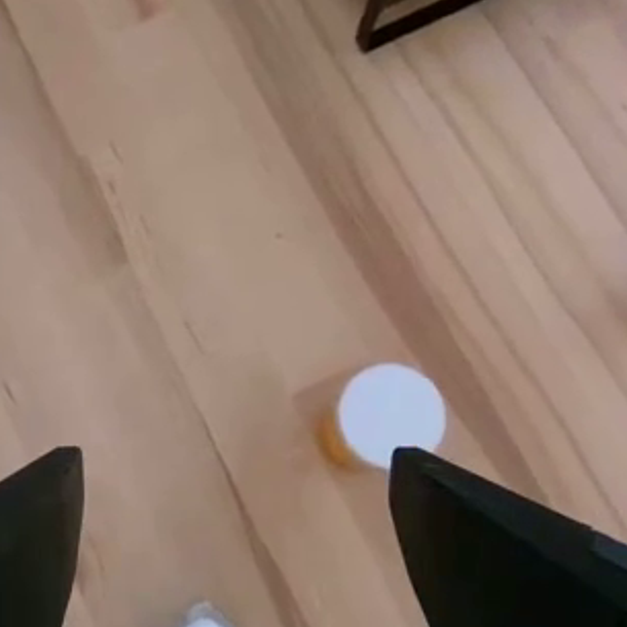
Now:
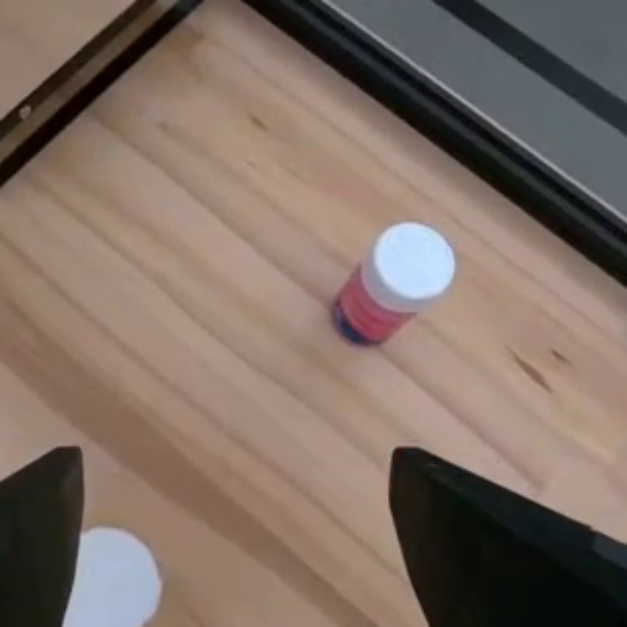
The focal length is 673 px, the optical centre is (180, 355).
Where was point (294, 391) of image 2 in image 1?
[592, 337]
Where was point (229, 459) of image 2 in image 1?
[505, 373]
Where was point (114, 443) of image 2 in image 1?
[401, 317]
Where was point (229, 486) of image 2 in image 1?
[496, 397]
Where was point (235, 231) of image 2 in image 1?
[586, 165]
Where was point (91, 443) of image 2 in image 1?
[380, 309]
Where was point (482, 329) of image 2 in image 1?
out of view
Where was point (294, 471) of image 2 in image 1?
[565, 410]
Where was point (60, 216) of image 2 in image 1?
[419, 95]
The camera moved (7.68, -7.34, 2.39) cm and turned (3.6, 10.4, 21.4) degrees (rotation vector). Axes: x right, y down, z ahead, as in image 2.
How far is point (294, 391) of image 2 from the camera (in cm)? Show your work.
Same point in image 1: (592, 337)
Lens distortion: small
Corrected for the turn = (592, 337) rotated by (-3.6, -10.4, -21.4) degrees = (416, 264)
Disparity in y = 264 - 391 = -127 px
Pixels from centre = 264 - 355 = -91 px
Depth = (focal length * move down - pixels from centre * move ahead) / disparity = (673 * (-7.34) - (-91) * 2.39) / (-127) = (-4939.82 - (-217.49)) / (-127) = -4722.33 / (-127) = 37.2 cm
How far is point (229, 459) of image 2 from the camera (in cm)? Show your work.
Same point in image 1: (505, 373)
Lens distortion: small
Corrected for the turn = (505, 373) rotated by (-3.6, -10.4, -21.4) degrees = (360, 322)
Disparity in y = 322 - 459 = -137 px
Pixels from centre = 322 - 355 = -33 px
Depth = (focal length * move down - pixels from centre * move ahead) / disparity = (673 * (-7.34) - (-33) * 2.39) / (-137) = (-4939.82 - (-78.87)) / (-137) = -4860.95 / (-137) = 35.5 cm
